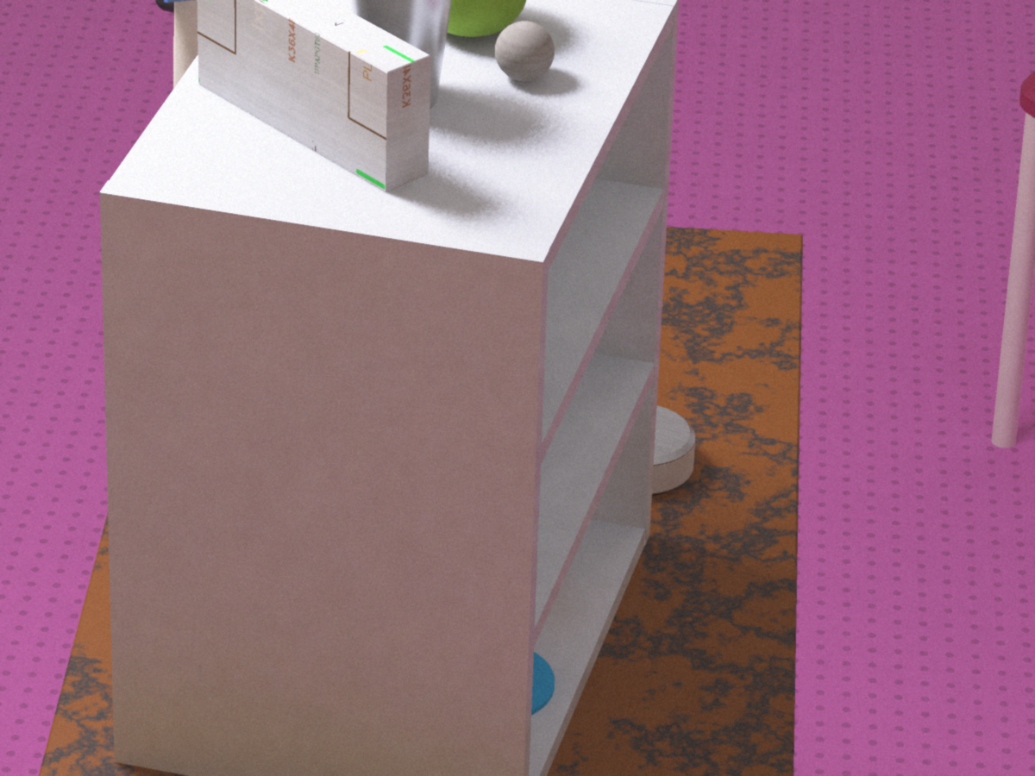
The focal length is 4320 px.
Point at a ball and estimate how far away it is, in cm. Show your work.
Position in the image: (524, 51)
Endpoints: (495, 50), (554, 50)
Span in the image = 554 - 495 = 59 px
Physical span ≈ 3.9 cm
Depth = focal length × physical span / span in the image = 4320 × 3.9 / 59 = 285.6 cm
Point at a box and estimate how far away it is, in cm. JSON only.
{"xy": [322, 82], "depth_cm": 275.1}
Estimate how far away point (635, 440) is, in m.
3.166
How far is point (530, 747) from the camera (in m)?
2.971
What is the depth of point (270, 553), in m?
2.842
